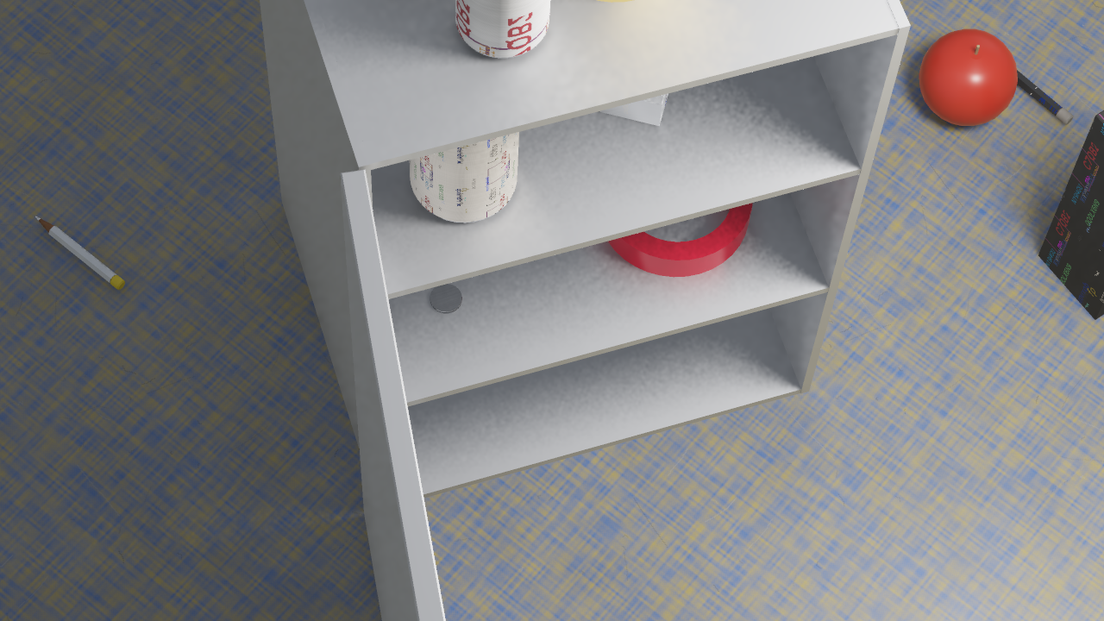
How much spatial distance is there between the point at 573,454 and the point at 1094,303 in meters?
0.403

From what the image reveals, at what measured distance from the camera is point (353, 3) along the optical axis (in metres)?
1.548

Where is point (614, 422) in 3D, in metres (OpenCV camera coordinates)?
(0.045, 0.080, 1.965)

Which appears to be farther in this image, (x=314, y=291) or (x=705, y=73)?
(x=314, y=291)

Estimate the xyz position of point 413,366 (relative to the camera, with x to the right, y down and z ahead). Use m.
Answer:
(-0.091, 0.037, 1.802)

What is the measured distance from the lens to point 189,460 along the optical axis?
194.8 cm

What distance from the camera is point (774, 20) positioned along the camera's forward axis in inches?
61.13

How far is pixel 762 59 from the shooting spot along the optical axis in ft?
5.054

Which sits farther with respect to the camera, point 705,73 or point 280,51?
point 280,51

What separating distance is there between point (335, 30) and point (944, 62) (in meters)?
0.659

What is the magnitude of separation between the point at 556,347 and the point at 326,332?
0.745 ft

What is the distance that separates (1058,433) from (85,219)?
0.734 m

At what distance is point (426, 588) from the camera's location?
4.559 feet

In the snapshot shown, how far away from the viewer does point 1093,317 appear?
2.024 metres

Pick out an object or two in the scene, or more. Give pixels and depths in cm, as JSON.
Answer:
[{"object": "pencil", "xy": [83, 254], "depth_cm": 201.1}]

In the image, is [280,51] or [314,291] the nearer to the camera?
[280,51]

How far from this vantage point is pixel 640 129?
1704 millimetres

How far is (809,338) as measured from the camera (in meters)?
1.923
